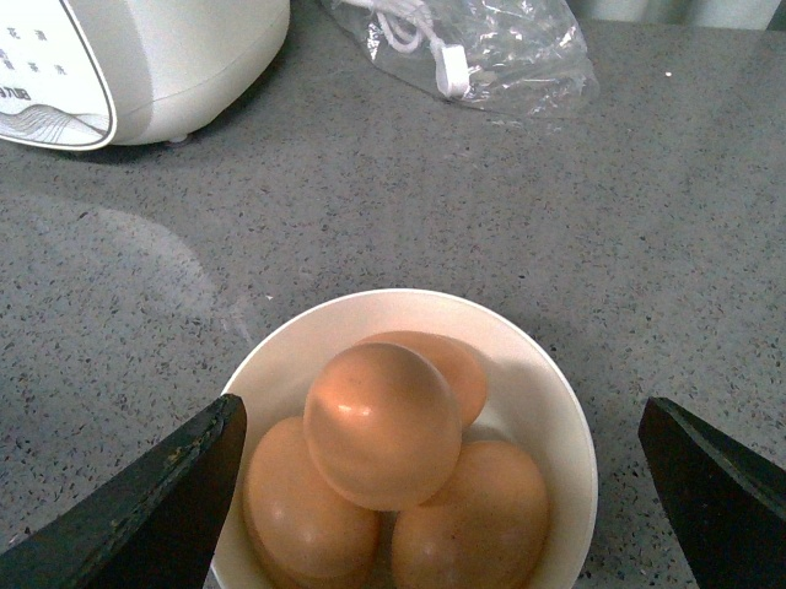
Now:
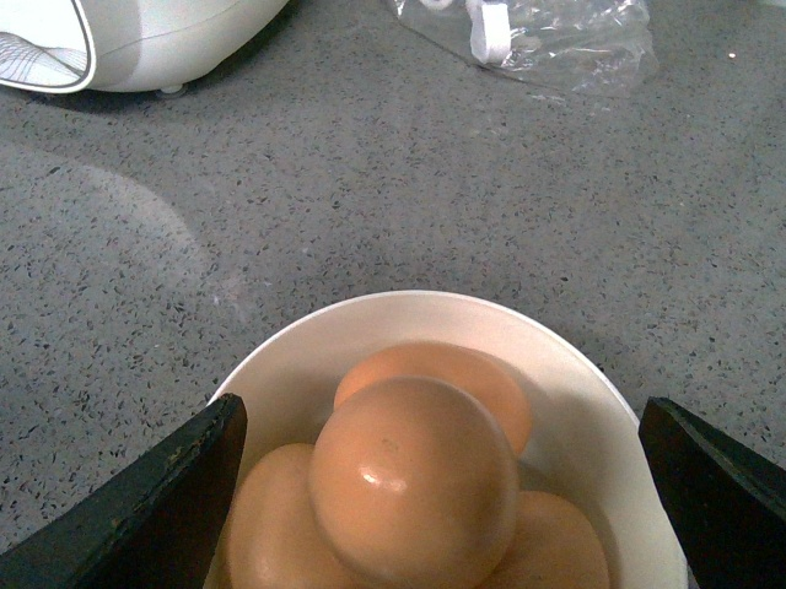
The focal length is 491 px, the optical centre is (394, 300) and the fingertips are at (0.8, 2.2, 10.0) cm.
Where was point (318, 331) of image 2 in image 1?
[310, 328]
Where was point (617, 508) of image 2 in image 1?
[556, 451]
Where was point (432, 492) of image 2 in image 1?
[389, 414]
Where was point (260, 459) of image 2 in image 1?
[268, 431]
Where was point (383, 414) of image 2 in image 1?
[353, 365]
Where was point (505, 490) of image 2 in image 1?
[447, 419]
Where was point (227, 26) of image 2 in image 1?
[225, 82]
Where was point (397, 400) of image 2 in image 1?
[364, 357]
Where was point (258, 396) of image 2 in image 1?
[263, 387]
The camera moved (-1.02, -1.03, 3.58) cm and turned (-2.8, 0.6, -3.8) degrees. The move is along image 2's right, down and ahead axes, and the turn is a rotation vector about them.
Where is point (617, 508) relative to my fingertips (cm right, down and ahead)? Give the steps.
In image 1: (556, 451)
Lens distortion: small
Without the rotation = (556, 451) rotated by (2.8, -0.6, 3.8) degrees = (539, 435)
Shift in x = 539 − 617 = -78 px
Pixels from centre = 539 − 394 = 145 px
Depth = (focal length × move right − pixels from centre × move ahead) ÷ shift = (491 × (-1.02) − 145 × 3.58) ÷ (-78) = (-500.82 − 519.1) ÷ (-78) = -1019.92 ÷ (-78) = 13.1 cm
Right of the camera = (x − centre x) × depth ÷ focal length = (617 − 394) × 13.1 ÷ 491 = 5.9 cm
Down from the camera = (y − centre y) × depth ÷ focal length = (508 − 300) × 13.1 ÷ 491 = 5.5 cm
From the fingertips = (right, down, depth) − fingertips = (5.9, 5.5, 13.1) − (0.8, 2.2, 10.0) = (5.1, 3.3, 3.1) cm
Would the fingertips close on that exact spot? no
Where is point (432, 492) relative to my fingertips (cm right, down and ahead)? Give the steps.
In image 1: (389, 414)
Lens distortion: small
Without the rotation = (389, 414) rotated by (2.8, -0.6, 3.8) degrees = (377, 388)
Shift in y = 388 − 492 = -104 px
Pixels from centre = 388 − 300 = 88 px
Depth = (focal length × move down − pixels from centre × move ahead) ÷ shift = (491 × (-1.03) − 88 × 3.58) ÷ (-104) = (-505.73 − 315.04) ÷ (-104) = -820.77 ÷ (-104) = 7.9 cm
Right of the camera = (x − centre x) × depth ÷ focal length = (432 − 394) × 7.9 ÷ 491 = 0.6 cm
Down from the camera = (y − centre y) × depth ÷ focal length = (492 − 300) × 7.9 ÷ 491 = 3.1 cm
From the fingertips = (right, down, depth) − fingertips = (0.6, 3.1, 7.9) − (0.8, 2.2, 10.0) = (-0.2, 0.9, -2.1) cm
Would the fingertips close on that exact spot? yes
